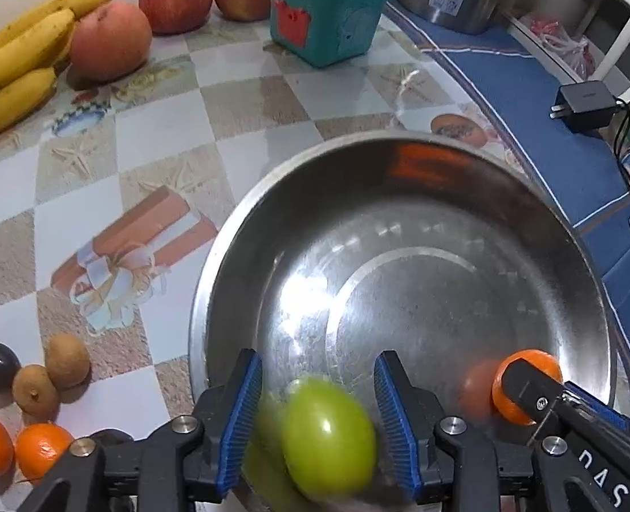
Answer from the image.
Now find how far the spot at (500, 254) is from the spot at (584, 255). Give it in inches. Leave out the unit. 2.3
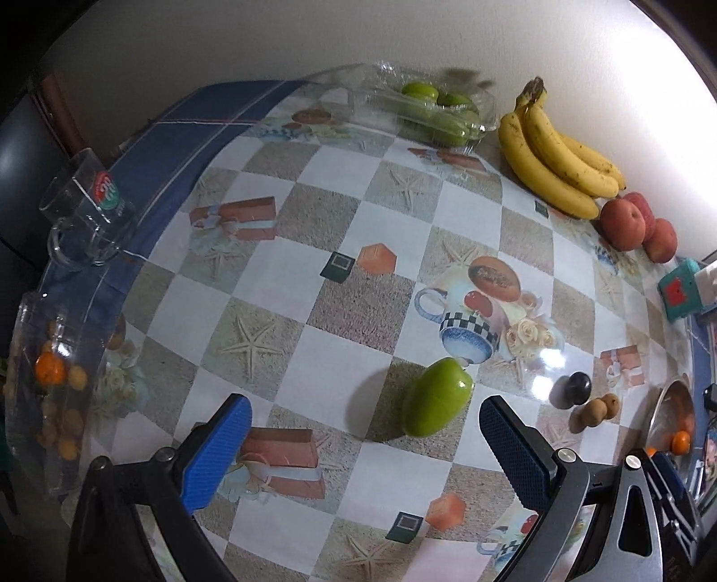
Now find how far the spot at (430, 198) is from the spot at (422, 279). Give it in inches. Leave out the unit. 3.5
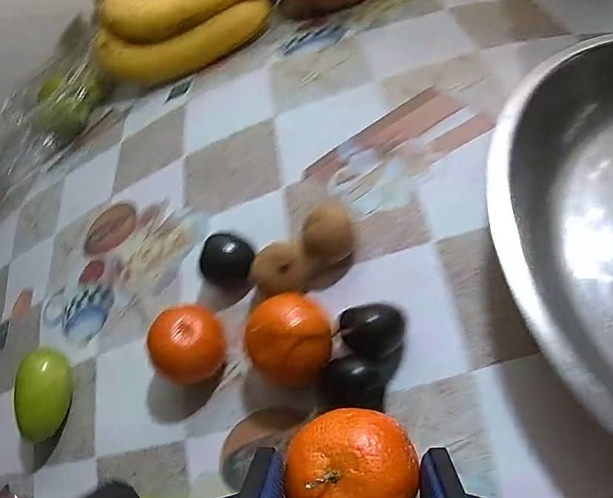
Now find how far the spot at (50, 75) is from the spot at (110, 226). Give it in inches. Leave out the unit. 12.0
